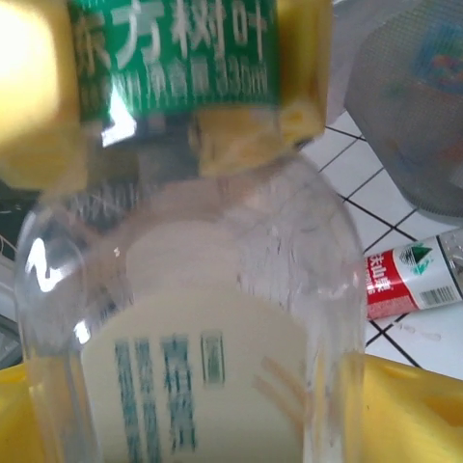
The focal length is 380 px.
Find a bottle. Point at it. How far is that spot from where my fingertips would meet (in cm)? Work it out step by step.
Where the fingertips would meet: pixel (203, 376), depth ~ 9.3 cm
Bottle: pixel (450, 267), depth ~ 32.4 cm
Forward = object depth - fingertip depth = 32.4 - 9.3 = 23.1 cm
Right of the fingertips ~ 21.8 cm
Down from the fingertips ~ -0.7 cm
Distance = sqrt(forward**2 + right**2 + down**2) = sqrt(23.1**2 + 21.8**2 + (-0.7)**2) = 31.8 cm
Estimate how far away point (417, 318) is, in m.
0.37
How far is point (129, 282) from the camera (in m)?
0.07
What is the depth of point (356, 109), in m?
0.36
